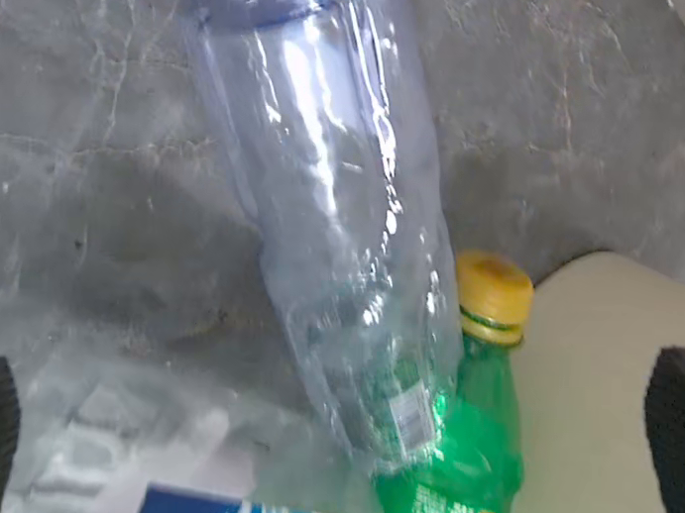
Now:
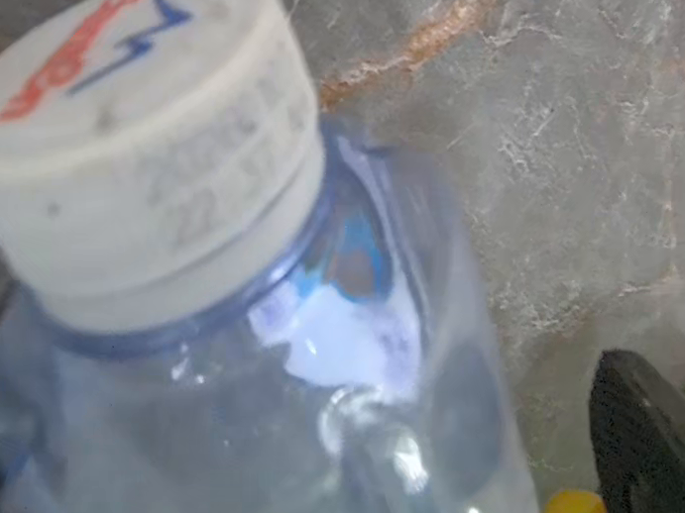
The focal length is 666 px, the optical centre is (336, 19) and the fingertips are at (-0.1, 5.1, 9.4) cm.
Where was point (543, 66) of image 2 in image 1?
out of view
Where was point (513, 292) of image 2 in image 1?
[447, 113]
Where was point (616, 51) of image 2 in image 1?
out of view
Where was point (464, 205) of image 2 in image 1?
[418, 37]
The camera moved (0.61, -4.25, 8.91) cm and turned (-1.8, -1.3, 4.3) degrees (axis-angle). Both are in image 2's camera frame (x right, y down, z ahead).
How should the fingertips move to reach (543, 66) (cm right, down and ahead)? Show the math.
Match in image 1: out of view, so can't triangulate
Depth ≈ 15.4 cm
Right of the camera = (x - centre x) × depth / focal length = (543 - 336) × 15.4 / 666 = 4.8 cm
Down from the camera = (y - centre y) × depth / focal length = (66 - 19) × 15.4 / 666 = 1.1 cm
Offset = (right, down, depth) - fingertips = (4.8, 1.1, 15.4) - (-0.1, 5.1, 9.4) = (4.9, -4.0, 6.0) cm
Between the fingers? no
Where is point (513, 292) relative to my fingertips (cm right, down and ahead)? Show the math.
Match in image 1: (447, 113)
Lens distortion: small
Corrected for the turn = (447, 113) rotated by (1.8, 1.3, -4.3) degrees = (468, 83)
Disparity in y = 83 - 292 = -209 px
Pixels from centre = 83 - 19 = 64 px
Depth = (focal length × move down - pixels from centre × move ahead) / disparity = (666 × (-4.25) - 64 × 8.91) / (-209) = (-2830.5 - 570.24) / (-209) = -3400.74 / (-209) = 16.3 cm
Right of the camera ≈ 4.3 cm
Down from the camera ≈ 6.3 cm
Offset = (right, down, depth) - fingertips = (4.3, 6.3, 16.3) - (-0.1, 5.1, 9.4) = (4.4, 1.2, 6.9) cm
Between the fingers? no
